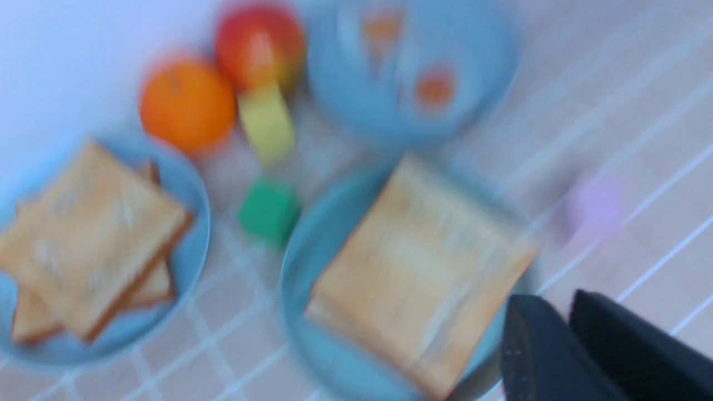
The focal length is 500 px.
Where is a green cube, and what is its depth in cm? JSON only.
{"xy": [268, 210], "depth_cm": 35.7}
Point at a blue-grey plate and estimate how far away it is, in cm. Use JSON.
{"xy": [191, 184], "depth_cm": 39.7}
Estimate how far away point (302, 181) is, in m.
0.41
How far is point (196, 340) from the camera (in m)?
0.36
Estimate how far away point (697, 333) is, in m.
0.34
